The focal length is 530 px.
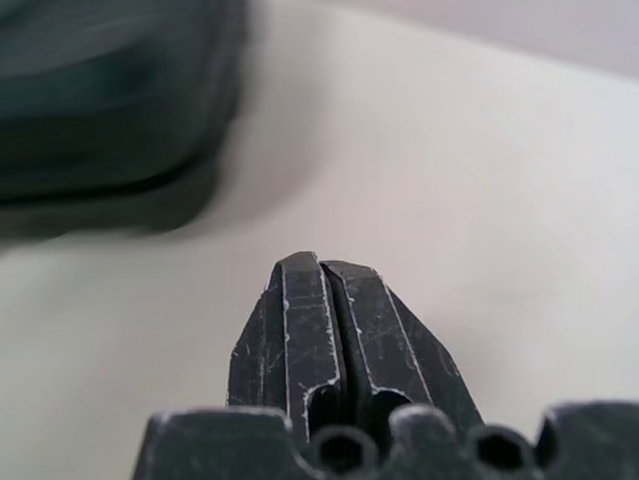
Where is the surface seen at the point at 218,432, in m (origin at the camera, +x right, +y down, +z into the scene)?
(-0.011, 0.022, 0.058)

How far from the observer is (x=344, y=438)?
0.063 metres

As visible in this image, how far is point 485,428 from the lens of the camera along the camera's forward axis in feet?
0.214

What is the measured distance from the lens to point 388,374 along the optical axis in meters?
0.066

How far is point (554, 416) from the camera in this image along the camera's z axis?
0.063 m

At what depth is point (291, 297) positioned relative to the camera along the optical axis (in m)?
0.077

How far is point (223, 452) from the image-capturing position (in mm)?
56

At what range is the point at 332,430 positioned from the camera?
2.46 inches

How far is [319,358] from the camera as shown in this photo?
66 millimetres

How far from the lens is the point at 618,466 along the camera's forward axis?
56 mm
